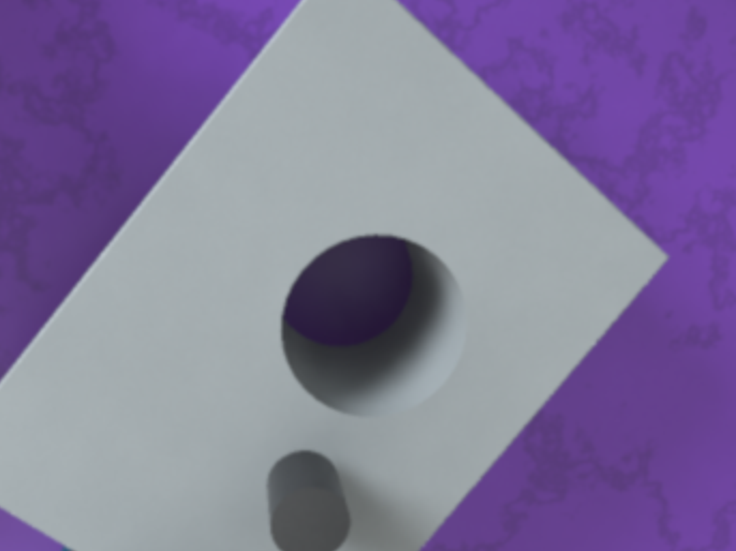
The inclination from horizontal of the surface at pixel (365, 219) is 0 degrees.
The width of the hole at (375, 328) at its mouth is 3.8 centimeters.
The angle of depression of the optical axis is 76 degrees.
